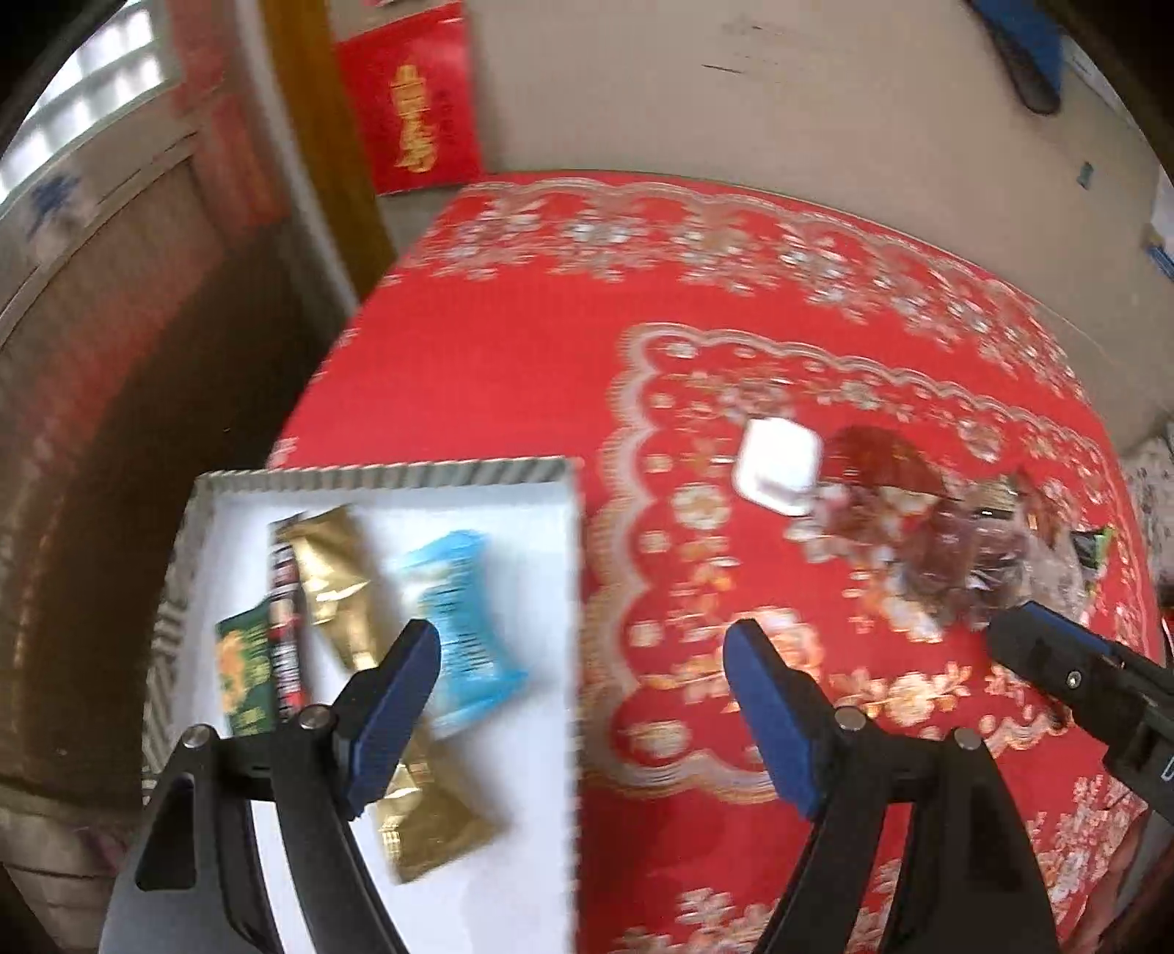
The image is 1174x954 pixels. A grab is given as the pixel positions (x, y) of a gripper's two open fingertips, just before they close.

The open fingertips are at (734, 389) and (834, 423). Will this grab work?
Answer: No

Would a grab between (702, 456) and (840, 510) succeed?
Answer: Yes

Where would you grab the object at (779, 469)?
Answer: [[727, 445], [825, 484]]

